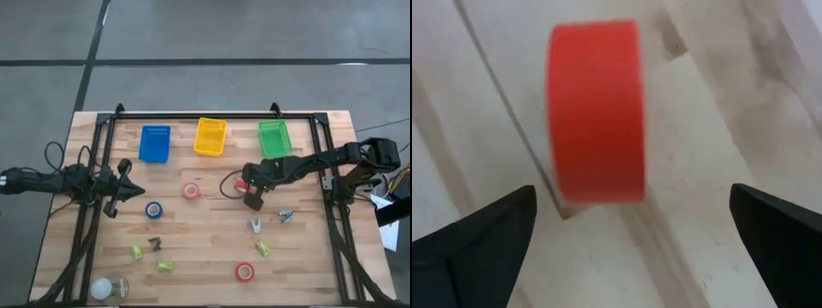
Determine the lateral and vertical displacement of the end effector required to align it with the red tape roll seen at 597,111 in the gripper's own frame. (Unit: meters)
left 0.016 m, up 0.037 m
